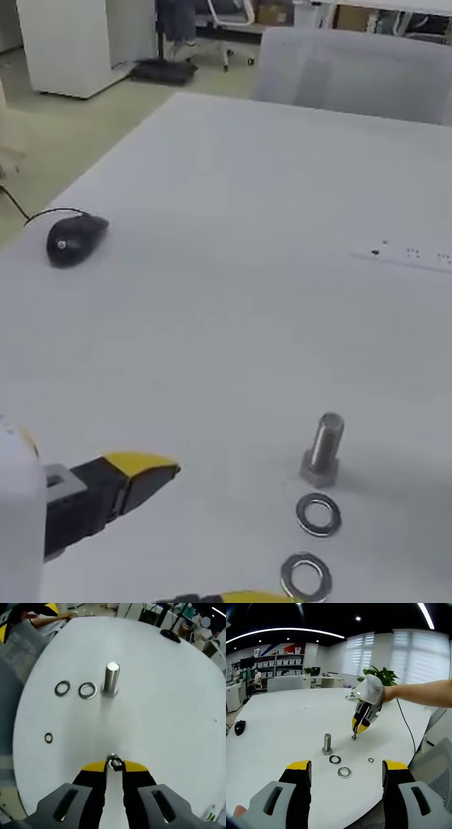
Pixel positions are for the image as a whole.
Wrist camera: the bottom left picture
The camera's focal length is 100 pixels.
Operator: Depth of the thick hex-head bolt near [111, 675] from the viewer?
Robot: approximately 124 millimetres
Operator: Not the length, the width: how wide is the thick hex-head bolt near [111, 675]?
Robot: approximately 18 millimetres
